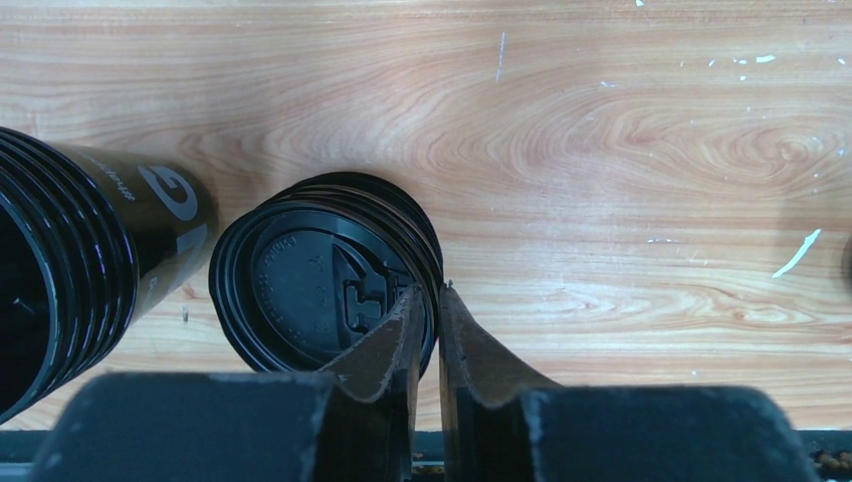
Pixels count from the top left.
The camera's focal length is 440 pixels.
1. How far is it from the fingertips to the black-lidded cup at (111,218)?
105 millimeters
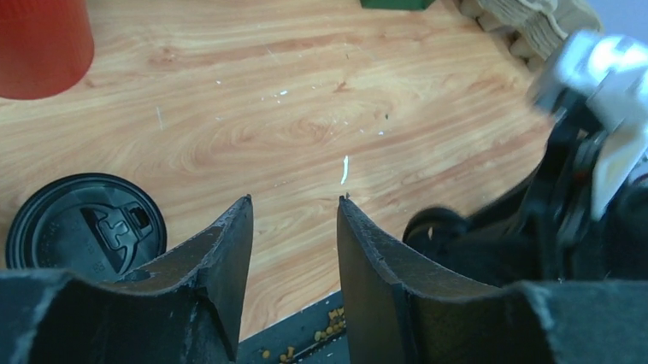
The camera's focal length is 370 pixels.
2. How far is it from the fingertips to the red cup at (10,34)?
220 millimeters
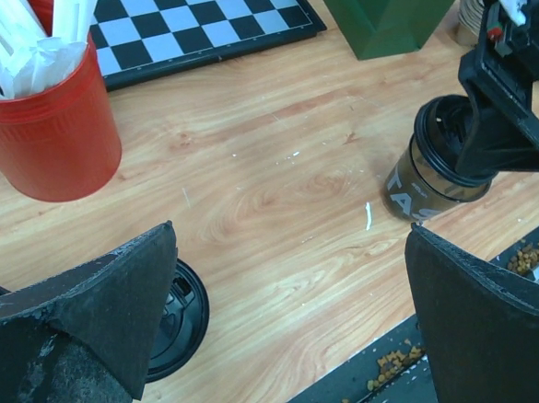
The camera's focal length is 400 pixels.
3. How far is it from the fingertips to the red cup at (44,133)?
224 millimeters
